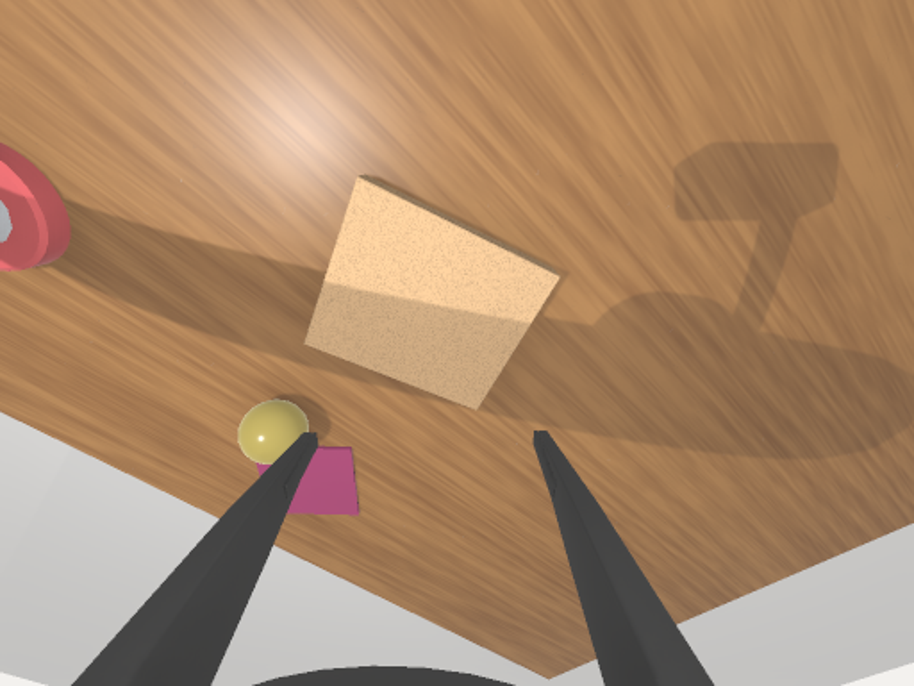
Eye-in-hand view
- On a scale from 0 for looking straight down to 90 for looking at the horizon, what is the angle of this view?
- 28 degrees.
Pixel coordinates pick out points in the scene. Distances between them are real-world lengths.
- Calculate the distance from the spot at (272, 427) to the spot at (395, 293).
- 15.5 centimeters.
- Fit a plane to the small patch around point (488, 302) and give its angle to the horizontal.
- 0 degrees.
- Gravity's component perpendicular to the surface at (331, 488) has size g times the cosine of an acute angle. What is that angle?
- 0 degrees.
